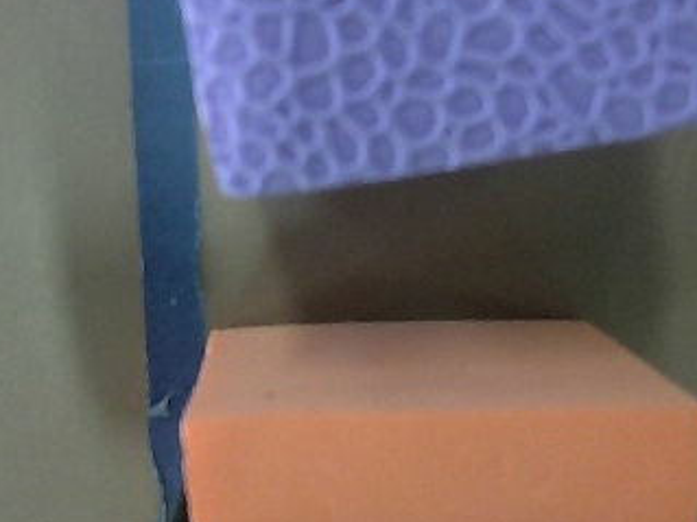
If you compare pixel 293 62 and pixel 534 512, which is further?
pixel 534 512

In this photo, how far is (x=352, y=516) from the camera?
0.388 feet

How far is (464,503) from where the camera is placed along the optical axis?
4.64 inches

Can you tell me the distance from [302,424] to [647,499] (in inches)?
1.62

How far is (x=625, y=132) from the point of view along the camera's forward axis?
0.100 m

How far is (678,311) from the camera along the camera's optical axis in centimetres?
17.4

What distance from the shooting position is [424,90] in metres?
0.098

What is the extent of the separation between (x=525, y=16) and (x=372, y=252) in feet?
0.250

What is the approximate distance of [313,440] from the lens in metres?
0.116

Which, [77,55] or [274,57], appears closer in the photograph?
[274,57]

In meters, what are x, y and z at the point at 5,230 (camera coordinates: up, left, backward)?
(0.005, 0.055, -0.165)

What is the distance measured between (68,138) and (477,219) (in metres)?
0.067

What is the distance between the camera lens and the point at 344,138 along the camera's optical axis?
0.099 metres

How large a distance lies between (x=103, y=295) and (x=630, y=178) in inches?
3.49

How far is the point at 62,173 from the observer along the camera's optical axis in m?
0.163

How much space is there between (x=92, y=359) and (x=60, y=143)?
3.6cm

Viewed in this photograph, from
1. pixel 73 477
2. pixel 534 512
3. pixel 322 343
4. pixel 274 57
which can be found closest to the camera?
pixel 274 57

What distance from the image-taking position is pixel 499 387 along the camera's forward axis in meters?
0.126

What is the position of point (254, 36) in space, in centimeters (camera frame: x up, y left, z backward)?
(2.1, 0.9, -9.6)

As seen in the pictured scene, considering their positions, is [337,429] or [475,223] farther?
[475,223]

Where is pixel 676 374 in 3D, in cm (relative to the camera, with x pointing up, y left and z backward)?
(-2.0, -5.7, -17.7)

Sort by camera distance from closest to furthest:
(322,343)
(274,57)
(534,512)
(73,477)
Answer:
1. (274,57)
2. (534,512)
3. (322,343)
4. (73,477)
